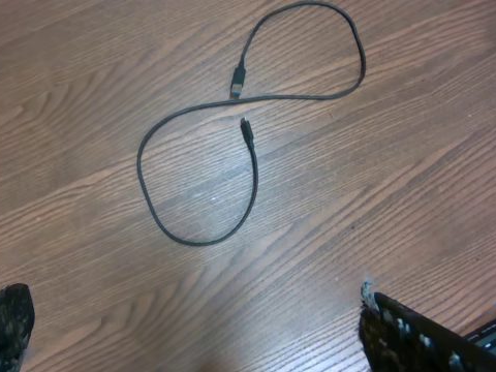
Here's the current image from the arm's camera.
The vertical component of the small plug at <240, 71>'s offset from the gripper axis, in the wrist image, is 1.5 cm up.
In the photo, the small plug at <240, 71> is found to the right of the gripper.
The forward offset of the small plug at <240, 71> from the gripper's fingertips along the tool axis is 38.0 cm.
